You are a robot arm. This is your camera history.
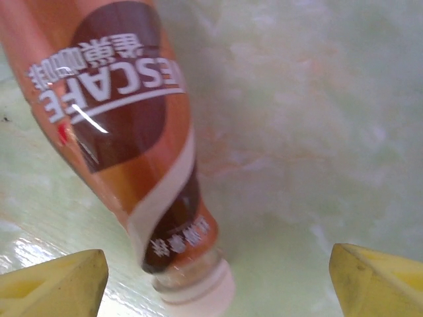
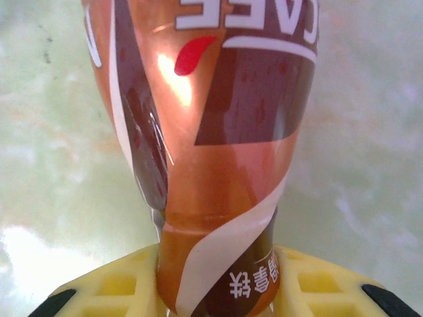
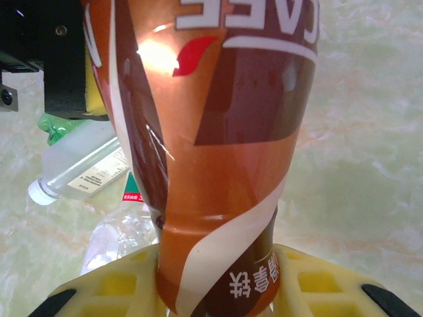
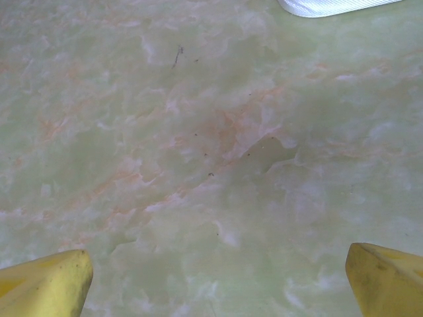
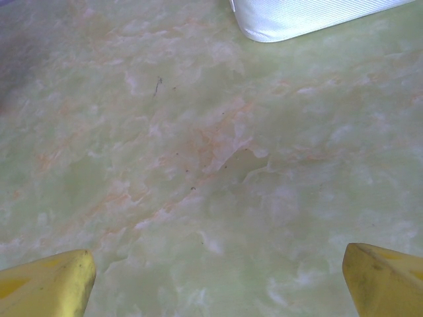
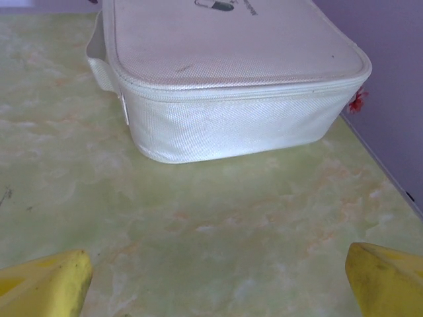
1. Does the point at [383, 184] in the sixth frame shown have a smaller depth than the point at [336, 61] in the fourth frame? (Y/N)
N
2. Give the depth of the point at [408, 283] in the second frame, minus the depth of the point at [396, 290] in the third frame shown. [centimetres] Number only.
-5.7
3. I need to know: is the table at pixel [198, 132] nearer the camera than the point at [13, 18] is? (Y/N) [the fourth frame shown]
Y
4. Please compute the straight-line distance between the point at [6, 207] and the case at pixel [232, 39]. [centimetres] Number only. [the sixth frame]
22.9
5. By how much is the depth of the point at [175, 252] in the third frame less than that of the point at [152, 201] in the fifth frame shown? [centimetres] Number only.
19.1
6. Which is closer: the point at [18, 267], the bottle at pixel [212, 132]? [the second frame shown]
bottle at pixel [212, 132]
